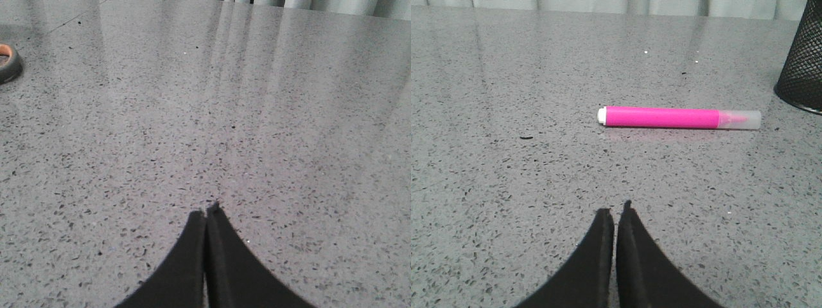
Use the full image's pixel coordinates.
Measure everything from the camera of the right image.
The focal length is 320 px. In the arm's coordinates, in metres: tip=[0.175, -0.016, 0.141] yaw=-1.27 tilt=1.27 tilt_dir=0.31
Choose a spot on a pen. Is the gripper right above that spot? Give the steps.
Pen: pixel (680, 118)
Spot straight below the gripper: (615, 292)
Offset right in the image ≈ 0.051 m
Offset up in the image ≈ 0.139 m
Image right, in the arm's axes = (cos(yaw), sin(yaw)) = (cos(-1.27), sin(-1.27)) = (0.296, -0.955)
Image up, in the arm's axes = (-sin(yaw), cos(yaw)) = (0.955, 0.296)
Move = offset right · image right + offset up · image up = 0.051 · (0.296, -0.955) + 0.139 · (0.955, 0.296) = (0.148, -0.008) m
Goal = tip + move = (0.175, -0.016) + (0.148, -0.008) = (0.323, -0.024) m
Distance to move = √(0.148² + (-0.008)²) = 0.148 m
Lined up (within 0.02 m)? 0.148 ≥ 0.02, so no
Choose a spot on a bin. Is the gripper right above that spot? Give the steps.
Bin: pixel (803, 58)
Spot straight below the gripper: (615, 292)
Offset right in the image ≈ 0.175 m
Offset up in the image ≈ 0.213 m
Image right, in the arm's axes = (cos(yaw), sin(yaw)) = (cos(-1.27), sin(-1.27)) = (0.296, -0.955)
Image up, in the arm's axes = (-sin(yaw), cos(yaw)) = (0.955, 0.296)
Move = offset right · image right + offset up · image up = 0.175 · (0.296, -0.955) + 0.213 · (0.955, 0.296) = (0.255, -0.104) m
Goal = tip + move = (0.175, -0.016) + (0.255, -0.104) = (0.430, -0.120) m
Distance to move = √(0.255² + (-0.104)²) = 0.275 m
Lined up (within 0.02 m)? 0.275 ≥ 0.02, so no
